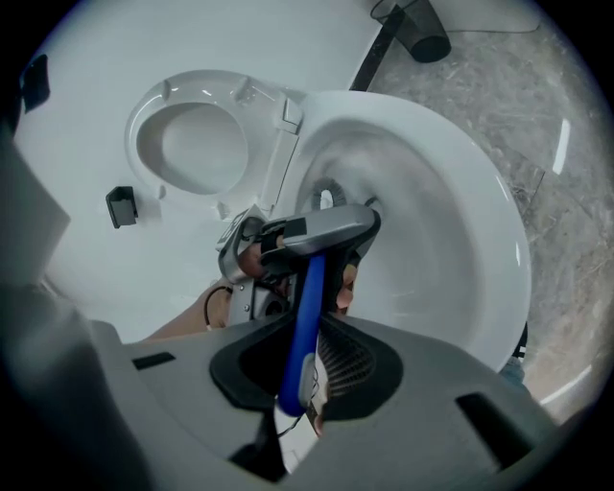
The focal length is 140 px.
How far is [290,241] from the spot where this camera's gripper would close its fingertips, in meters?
0.056

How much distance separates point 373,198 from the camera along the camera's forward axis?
0.375 meters

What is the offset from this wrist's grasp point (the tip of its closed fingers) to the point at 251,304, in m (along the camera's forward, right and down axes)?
(0.011, -0.042, 0.002)

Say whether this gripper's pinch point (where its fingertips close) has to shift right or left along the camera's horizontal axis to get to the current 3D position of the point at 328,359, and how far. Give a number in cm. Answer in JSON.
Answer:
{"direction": "right", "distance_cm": 2.3}

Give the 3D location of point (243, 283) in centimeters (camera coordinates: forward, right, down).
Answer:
(13.0, -6.2, 4.0)

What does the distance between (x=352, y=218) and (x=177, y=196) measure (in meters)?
0.445

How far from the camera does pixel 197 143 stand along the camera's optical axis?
0.262 metres

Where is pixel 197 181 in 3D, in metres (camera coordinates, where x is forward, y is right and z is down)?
(0.316, -0.296, -0.162)

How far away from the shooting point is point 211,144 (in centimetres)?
27.2

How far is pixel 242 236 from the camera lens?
149 mm

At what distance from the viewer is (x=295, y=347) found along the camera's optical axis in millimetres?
84

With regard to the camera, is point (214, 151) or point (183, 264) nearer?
point (214, 151)

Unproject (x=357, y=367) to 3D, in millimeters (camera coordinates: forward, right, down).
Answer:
(61, 27, 68)

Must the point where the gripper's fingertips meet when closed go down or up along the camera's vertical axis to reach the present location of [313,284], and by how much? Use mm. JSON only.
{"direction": "up", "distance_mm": 20}

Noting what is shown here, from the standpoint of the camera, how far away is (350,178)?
0.355 meters

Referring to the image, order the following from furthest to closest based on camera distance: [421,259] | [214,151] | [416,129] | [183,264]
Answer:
[183,264] → [214,151] → [421,259] → [416,129]

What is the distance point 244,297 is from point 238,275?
0.022 m

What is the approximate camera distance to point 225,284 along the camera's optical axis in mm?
146

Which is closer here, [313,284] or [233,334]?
[233,334]

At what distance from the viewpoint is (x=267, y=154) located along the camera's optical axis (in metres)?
0.289

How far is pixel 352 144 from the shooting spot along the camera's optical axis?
0.253m

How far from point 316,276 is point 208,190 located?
0.377 metres

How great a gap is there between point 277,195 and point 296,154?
4.30 inches

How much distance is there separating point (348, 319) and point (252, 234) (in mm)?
126

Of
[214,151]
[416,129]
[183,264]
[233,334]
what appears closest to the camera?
[233,334]

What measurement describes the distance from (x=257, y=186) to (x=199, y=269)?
0.581 meters
